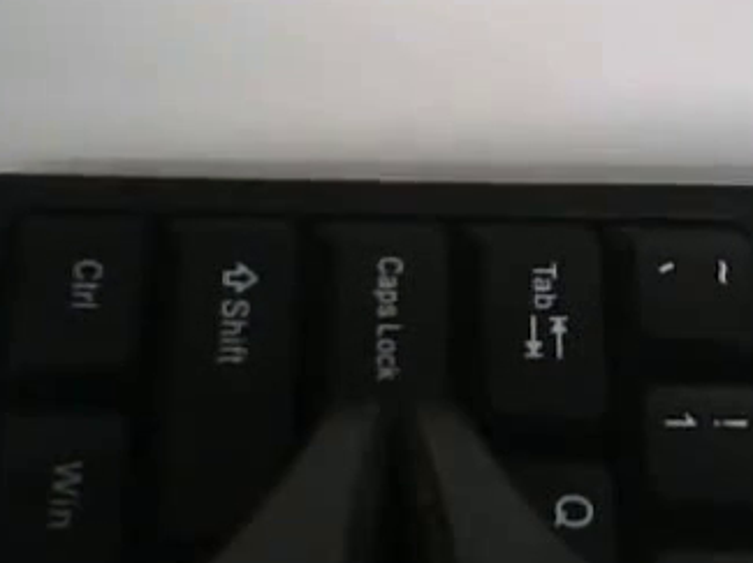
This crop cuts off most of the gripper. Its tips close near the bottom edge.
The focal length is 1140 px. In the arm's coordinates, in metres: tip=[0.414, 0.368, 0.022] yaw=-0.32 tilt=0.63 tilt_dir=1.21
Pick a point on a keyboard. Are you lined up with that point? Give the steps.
Keyboard: at (733, 385)
Spot straight below the gripper: (378, 538)
Error right in the picture ≈ 0.042 m
Error up in the picture ≈ 0.018 m
Picture right, in the arm's axes = (cos(yaw), sin(yaw)) = (cos(-0.32), sin(-0.32)) = (0.949, -0.315)
Picture up, in the arm's axes = (-sin(yaw), cos(yaw)) = (0.315, 0.949)
Move = error right × picture right + error up × picture up = 0.042 × (0.949, -0.315) + 0.018 × (0.315, 0.949) = (0.046, 0.004) m
New position = tip + move = (0.414, 0.368) + (0.046, 0.004) = (0.460, 0.372) m
Length of the move = √(0.046² + 0.004²) = 0.046 m
Lined up (within 0.02 m)? 0.046 ≥ 0.02, so no
